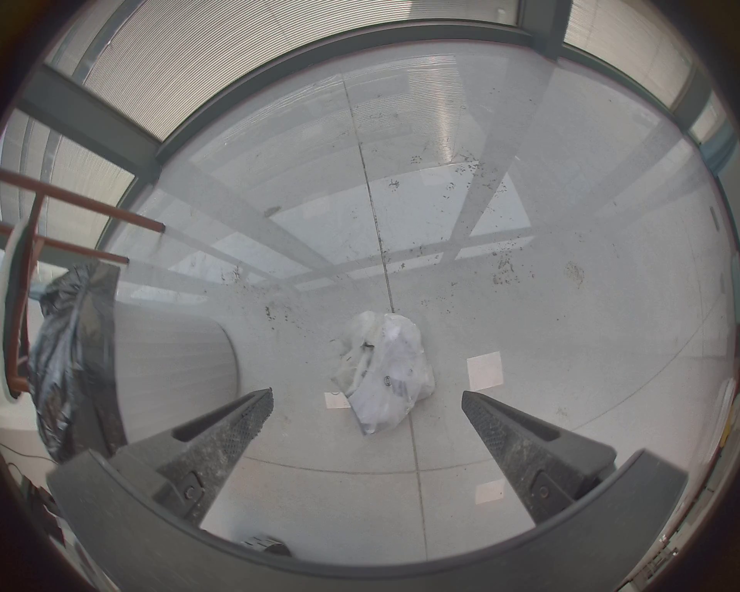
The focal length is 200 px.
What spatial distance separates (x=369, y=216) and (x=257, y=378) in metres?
0.27

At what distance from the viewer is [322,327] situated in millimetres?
234

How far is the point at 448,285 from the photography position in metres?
0.20

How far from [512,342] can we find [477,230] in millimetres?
132

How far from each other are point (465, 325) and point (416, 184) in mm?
189

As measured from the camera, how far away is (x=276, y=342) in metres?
0.25

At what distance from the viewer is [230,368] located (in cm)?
25.1

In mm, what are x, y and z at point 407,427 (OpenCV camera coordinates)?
(44, 146, 196)

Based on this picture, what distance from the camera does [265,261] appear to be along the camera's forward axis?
265 millimetres

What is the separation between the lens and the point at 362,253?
234 mm

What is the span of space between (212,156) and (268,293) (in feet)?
1.37

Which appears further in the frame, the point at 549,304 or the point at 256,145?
the point at 256,145

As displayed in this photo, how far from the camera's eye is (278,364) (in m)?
0.24

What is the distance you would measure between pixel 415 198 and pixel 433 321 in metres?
0.15

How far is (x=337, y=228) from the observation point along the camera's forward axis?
0.805 ft

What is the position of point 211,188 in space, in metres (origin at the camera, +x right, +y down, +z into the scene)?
(-0.331, -0.229, 0.320)

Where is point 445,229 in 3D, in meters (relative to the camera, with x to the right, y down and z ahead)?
(0.091, -0.079, 0.217)

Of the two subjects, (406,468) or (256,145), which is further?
(256,145)

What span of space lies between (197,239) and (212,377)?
27.2 cm

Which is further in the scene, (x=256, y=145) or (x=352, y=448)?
(x=256, y=145)

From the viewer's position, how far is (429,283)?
0.690ft
